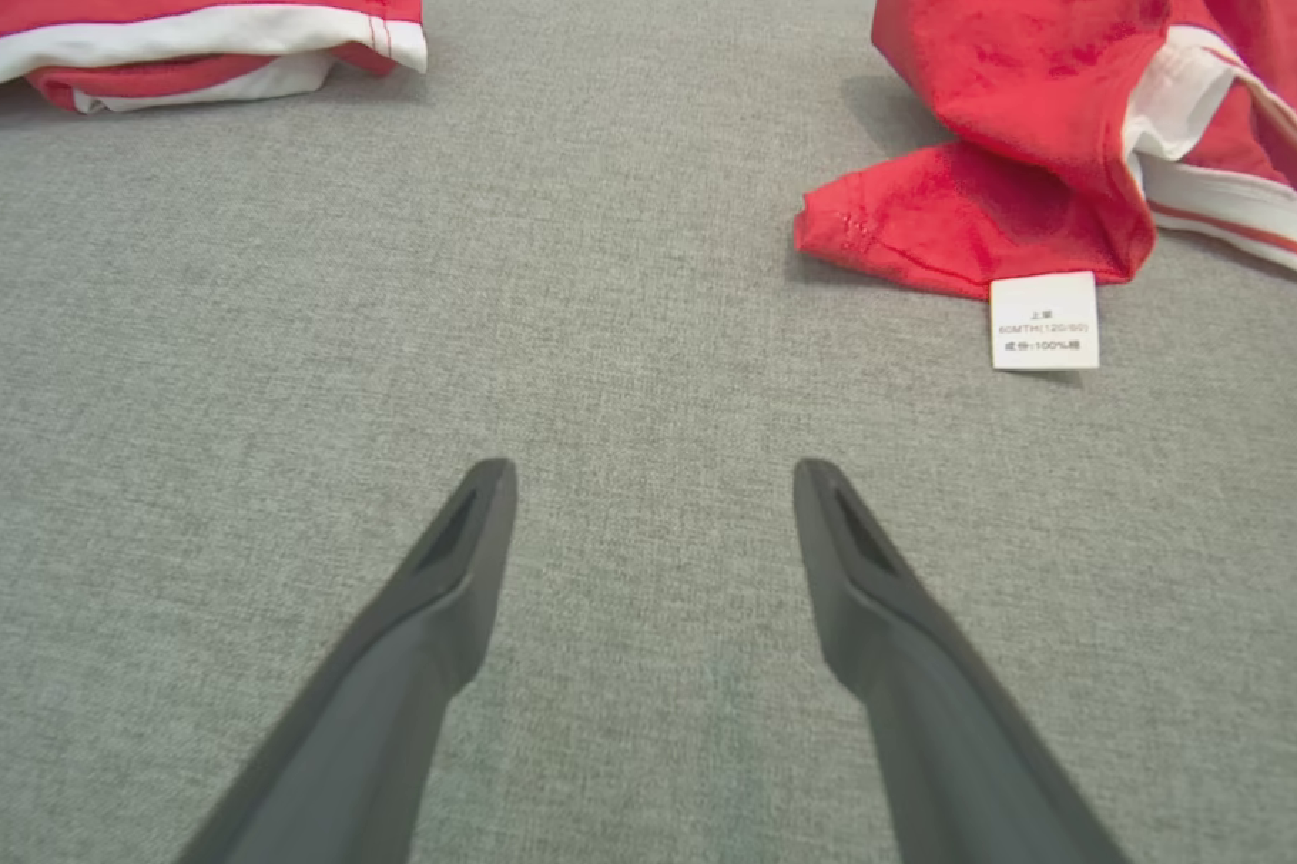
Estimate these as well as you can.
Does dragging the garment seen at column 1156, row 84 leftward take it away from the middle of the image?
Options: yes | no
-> no
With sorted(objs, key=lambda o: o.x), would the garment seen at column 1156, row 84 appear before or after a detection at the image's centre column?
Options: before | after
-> after
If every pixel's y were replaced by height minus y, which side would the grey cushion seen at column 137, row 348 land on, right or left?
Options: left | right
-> left
